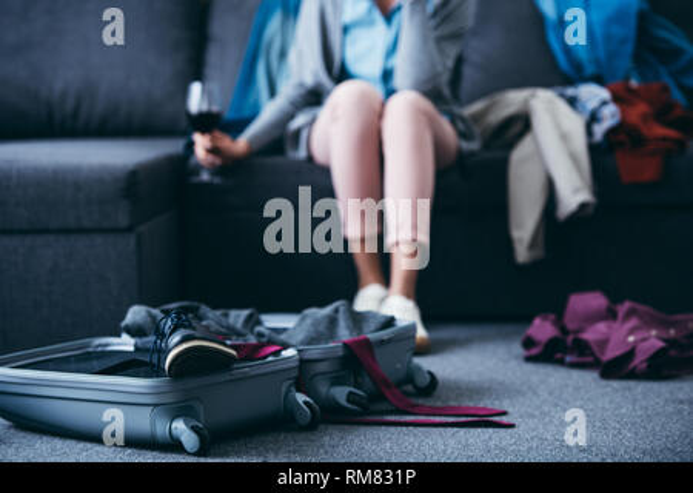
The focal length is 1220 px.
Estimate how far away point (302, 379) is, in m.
2.318
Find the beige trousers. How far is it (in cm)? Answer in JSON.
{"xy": [538, 160], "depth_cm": 321.5}
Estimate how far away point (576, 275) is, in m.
3.279
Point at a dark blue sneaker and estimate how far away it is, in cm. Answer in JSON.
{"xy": [188, 348], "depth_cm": 208.7}
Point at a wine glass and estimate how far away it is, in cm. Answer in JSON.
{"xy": [204, 113], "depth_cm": 284.2}
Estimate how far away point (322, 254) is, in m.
3.318
